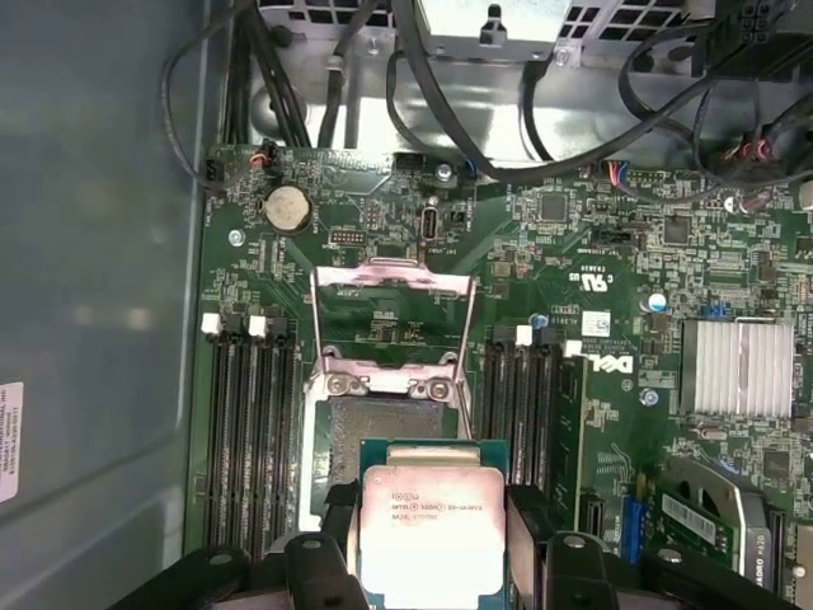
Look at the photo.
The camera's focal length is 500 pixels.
distance from camera to the chip at [554, 202] (metres)	0.235
the finned heatsink_width (metres)	0.050
the finned heatsink camera distance (metres)	0.225
